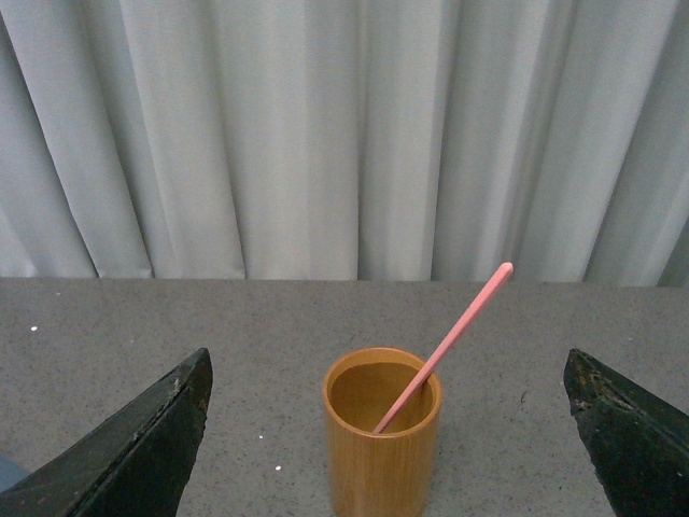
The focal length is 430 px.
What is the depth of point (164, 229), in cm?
61.3
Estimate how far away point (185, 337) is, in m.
0.53
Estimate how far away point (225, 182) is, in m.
0.57
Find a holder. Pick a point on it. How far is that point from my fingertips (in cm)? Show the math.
Where the fingertips would meet: pixel (378, 360), depth ≈ 10.0 cm
Holder: pixel (379, 459), depth ≈ 27.7 cm
Ahead = object depth - fingertip depth = 27.7 - 10.0 = 17.7 cm
Right of the fingertips ≈ 1.5 cm
Down from the fingertips ≈ 10.5 cm
Total distance = √(ahead² + right² + down²) = √(17.7² + 1.5² + 10.5²) = 20.6 cm
